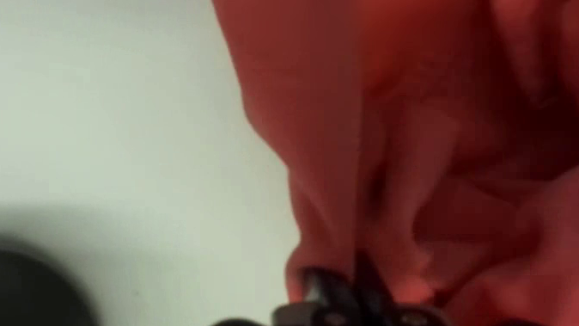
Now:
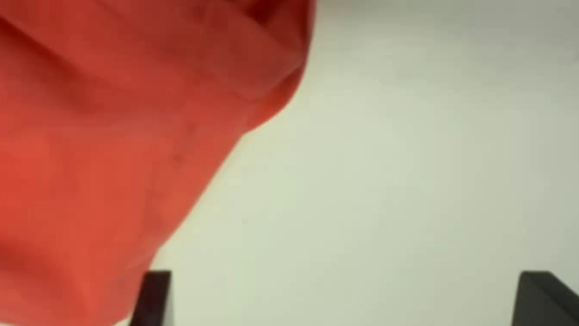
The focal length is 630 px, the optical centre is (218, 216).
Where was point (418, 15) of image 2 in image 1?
out of view
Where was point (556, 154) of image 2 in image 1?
out of view
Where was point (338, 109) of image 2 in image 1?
out of view
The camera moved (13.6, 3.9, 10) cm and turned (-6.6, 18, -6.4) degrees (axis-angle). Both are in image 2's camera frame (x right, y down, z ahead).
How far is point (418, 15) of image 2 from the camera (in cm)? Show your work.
Same point in image 1: out of view, so can't triangulate
Depth by eye ~ 22.5 cm
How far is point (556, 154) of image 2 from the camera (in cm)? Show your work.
Same point in image 1: out of view, so can't triangulate
Depth by eye ~ 25.4 cm
